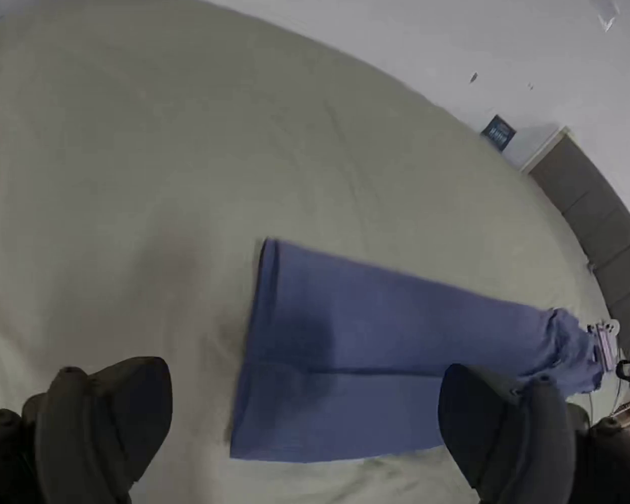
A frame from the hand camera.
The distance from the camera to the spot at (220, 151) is 26 cm.
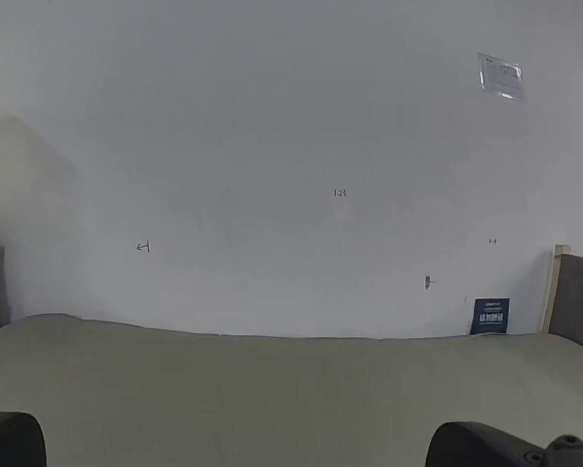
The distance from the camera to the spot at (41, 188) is 101 cm.
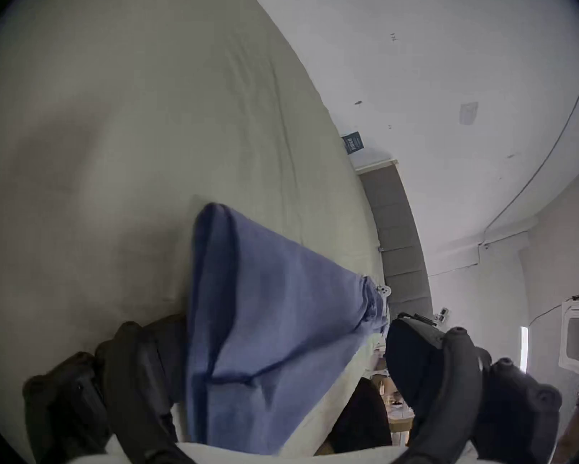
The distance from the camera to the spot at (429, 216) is 238 cm.
